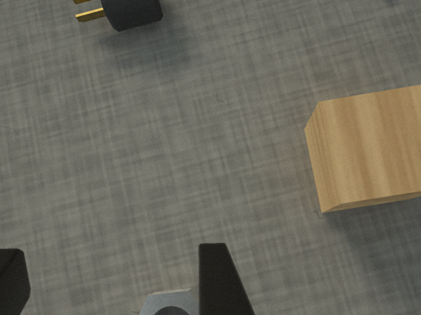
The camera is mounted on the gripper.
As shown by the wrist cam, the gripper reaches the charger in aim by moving up.
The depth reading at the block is 21.5 cm.
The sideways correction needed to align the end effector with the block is 10.5 cm to the right.
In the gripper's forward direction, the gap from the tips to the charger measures 19.5 cm.
